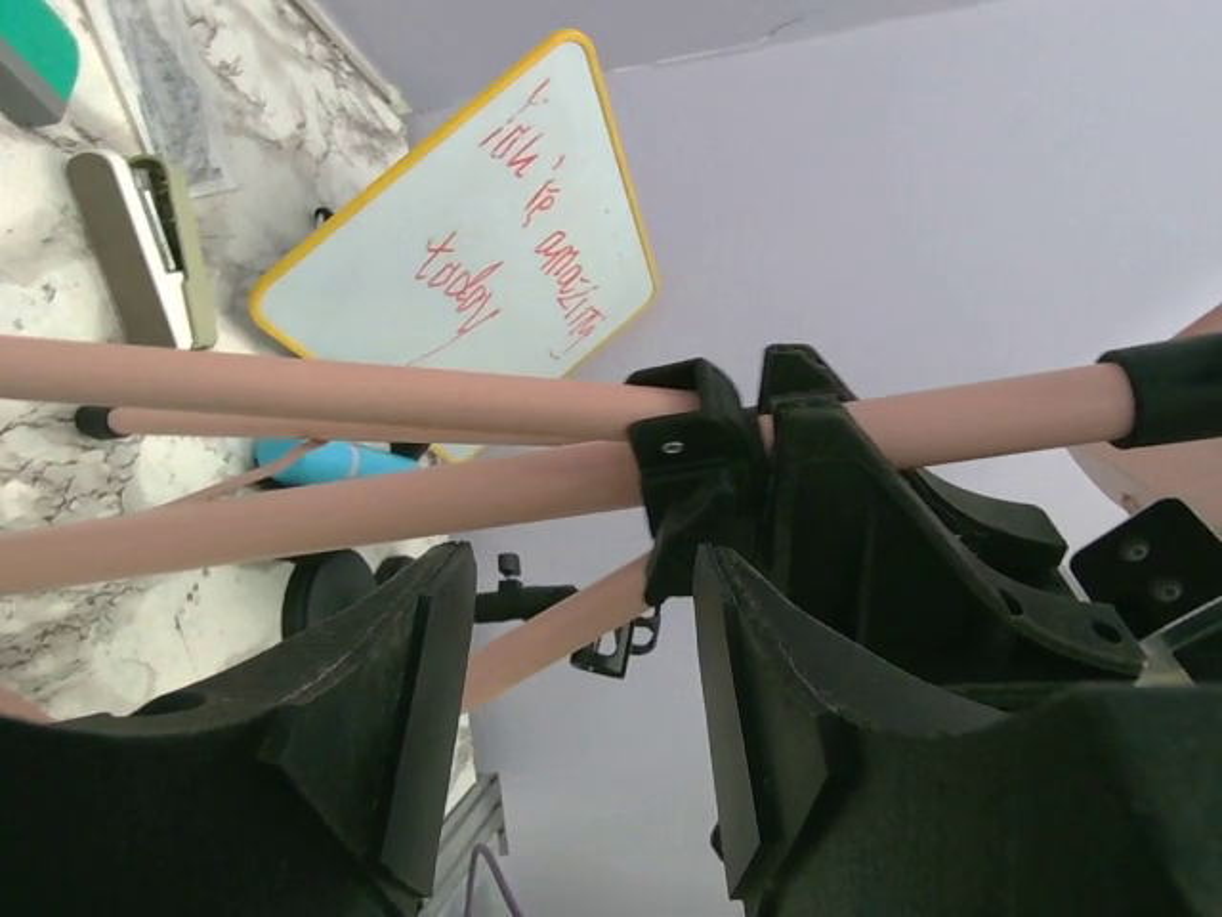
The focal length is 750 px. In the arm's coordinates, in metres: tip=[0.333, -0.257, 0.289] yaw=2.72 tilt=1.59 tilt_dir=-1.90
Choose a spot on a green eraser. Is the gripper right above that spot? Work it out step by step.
Green eraser: pixel (41, 52)
Where the gripper would land: left of the image
Error right in the image: about -0.067 m (measured in the arm's xy plane; from this camera angle, the point appears right of the landing spot)
Error up in the image: about 0.275 m
Image right, in the arm's axes = (cos(yaw), sin(yaw)) = (cos(2.72), sin(2.72)) = (-0.912, 0.409)
Image up, in the arm's axes = (-sin(yaw), cos(yaw)) = (-0.409, -0.912)
Move = error right * image right + error up * image up = -0.067 * (-0.912, 0.409) + 0.275 * (-0.409, -0.912) = (-0.051, -0.278) m
Target = tip + move = (0.333, -0.257) + (-0.051, -0.278) = (0.282, -0.535) m
Length of the move = sqrt((-0.051)^2 + (-0.278)^2) = 0.283 m
Lined up (within 0.02 m)? 0.283 >= 0.02, so no
